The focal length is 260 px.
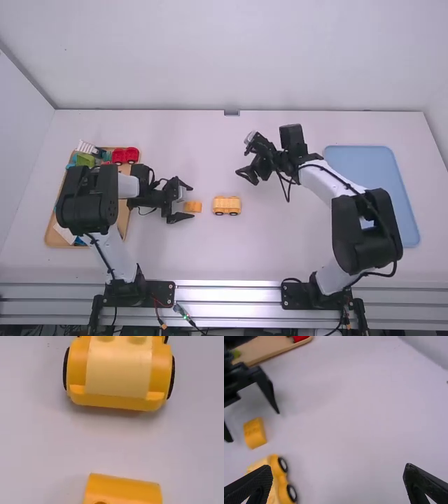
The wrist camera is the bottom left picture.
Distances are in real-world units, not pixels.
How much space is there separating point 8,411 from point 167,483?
9.9cm

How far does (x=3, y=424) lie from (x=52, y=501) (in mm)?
56

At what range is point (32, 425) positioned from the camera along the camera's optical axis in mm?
147

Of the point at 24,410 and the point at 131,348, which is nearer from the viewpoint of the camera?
the point at 131,348

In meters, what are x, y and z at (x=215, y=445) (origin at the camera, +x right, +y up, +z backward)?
(0.057, -0.014, -0.148)

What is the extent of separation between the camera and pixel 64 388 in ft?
0.51

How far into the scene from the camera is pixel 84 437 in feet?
0.48

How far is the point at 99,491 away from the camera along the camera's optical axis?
104mm

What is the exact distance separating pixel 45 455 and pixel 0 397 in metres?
0.05

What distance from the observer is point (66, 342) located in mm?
193

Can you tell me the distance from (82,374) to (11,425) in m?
0.05

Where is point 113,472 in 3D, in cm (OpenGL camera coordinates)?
(0.1, -2.7, -13.4)

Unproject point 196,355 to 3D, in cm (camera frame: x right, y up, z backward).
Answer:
(6.0, 4.6, -19.3)

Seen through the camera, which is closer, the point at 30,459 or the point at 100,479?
the point at 100,479

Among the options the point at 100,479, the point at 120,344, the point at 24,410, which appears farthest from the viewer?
the point at 24,410

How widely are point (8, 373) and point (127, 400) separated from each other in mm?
87

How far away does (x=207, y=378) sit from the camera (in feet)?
0.59

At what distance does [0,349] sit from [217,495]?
168 mm

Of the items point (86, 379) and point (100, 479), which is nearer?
point (100, 479)

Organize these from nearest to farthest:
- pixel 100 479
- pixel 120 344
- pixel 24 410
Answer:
1. pixel 100 479
2. pixel 120 344
3. pixel 24 410

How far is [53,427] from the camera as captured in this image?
0.484 ft

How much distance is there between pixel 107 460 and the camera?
13.8 cm

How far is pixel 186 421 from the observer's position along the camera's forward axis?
6.17 inches
